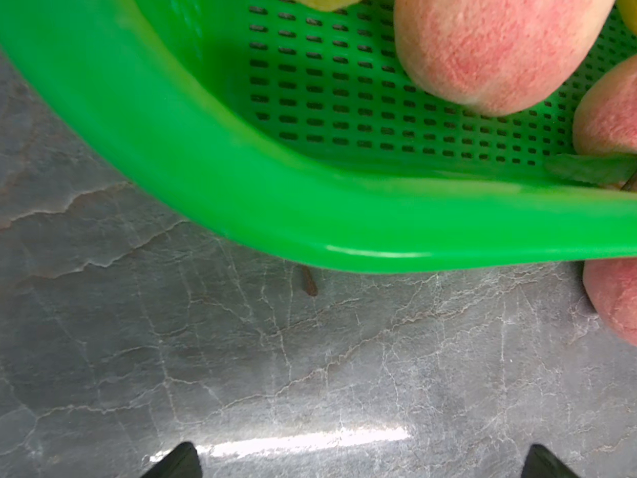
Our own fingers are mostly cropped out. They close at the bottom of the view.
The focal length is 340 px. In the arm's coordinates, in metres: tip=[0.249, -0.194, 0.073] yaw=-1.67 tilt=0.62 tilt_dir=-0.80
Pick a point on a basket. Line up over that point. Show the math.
Basket: pixel (251, 103)
Where the gripper would land: (296, 389)
Gap right in the image ≈ -0.020 m
Gap up in the image ≈ 0.113 m
Image right, in the arm's axes = (cos(yaw), sin(yaw)) = (cos(-1.67), sin(-1.67)) = (-0.099, -0.995)
Image up, in the arm's axes = (-sin(yaw), cos(yaw)) = (0.995, -0.099)
Move = gap right * image right + gap up * image up = -0.020 * (-0.099, -0.995) + 0.113 * (0.995, -0.099) = (0.114, 0.009) m
Goal = tip + move = (0.249, -0.194) + (0.114, 0.009) = (0.363, -0.185) m
Distance to move = sqrt(0.114^2 + 0.009^2) = 0.114 m
Lined up already (within 0.02 m)? 0.114 >= 0.02, so no
